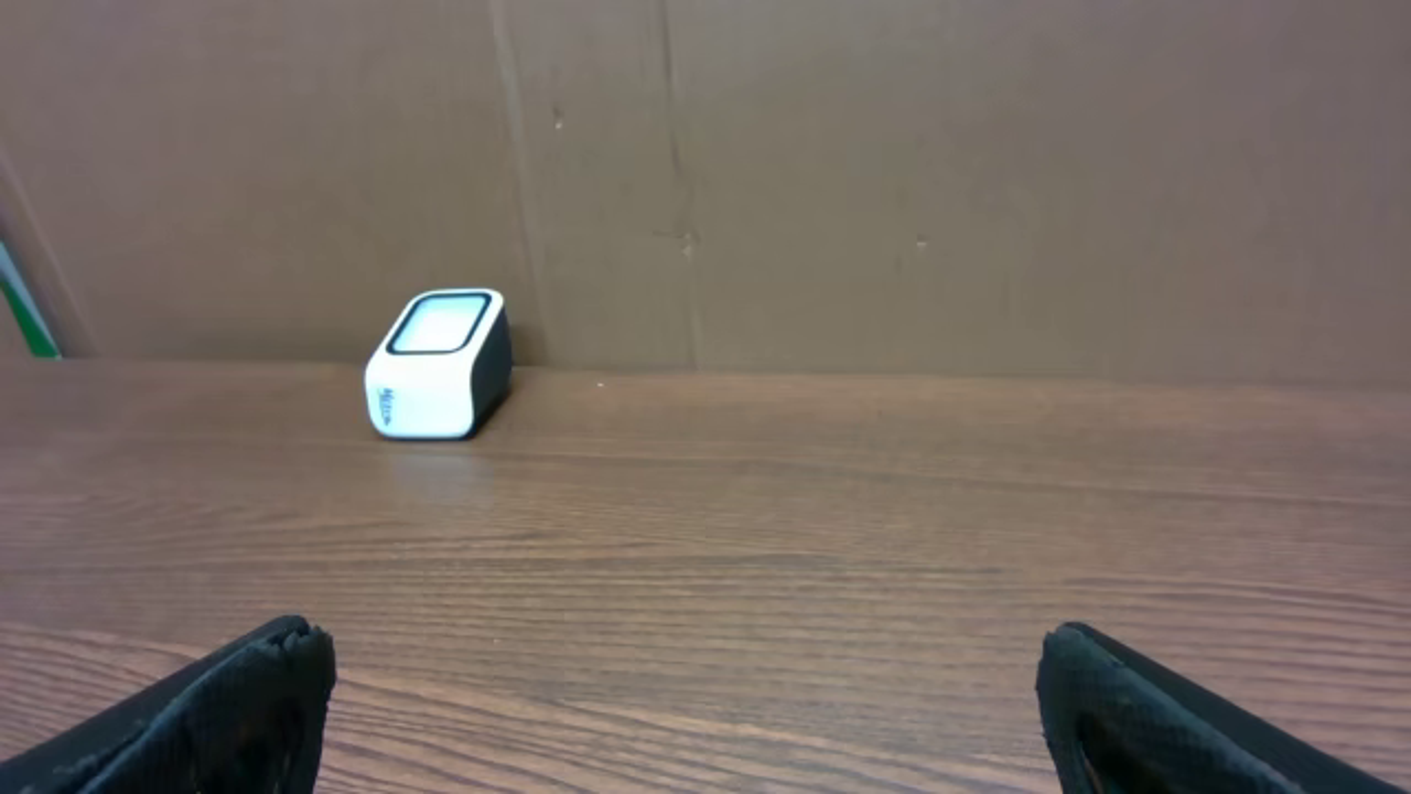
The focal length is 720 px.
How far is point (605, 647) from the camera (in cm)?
35.2
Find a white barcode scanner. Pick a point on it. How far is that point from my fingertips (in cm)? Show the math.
Where the fingertips would meet: pixel (697, 656), depth ~ 9.5 cm
White barcode scanner: pixel (437, 367), depth ~ 55.0 cm
Forward = object depth - fingertip depth = 55.0 - 9.5 = 45.5 cm
Right of the fingertips ~ -20.1 cm
Down from the fingertips ~ -5.5 cm
Distance = sqrt(forward**2 + right**2 + down**2) = sqrt(45.5**2 + (-20.1)**2 + (-5.5)**2) = 50.0 cm
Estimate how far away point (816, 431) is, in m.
0.54
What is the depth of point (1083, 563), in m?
0.38
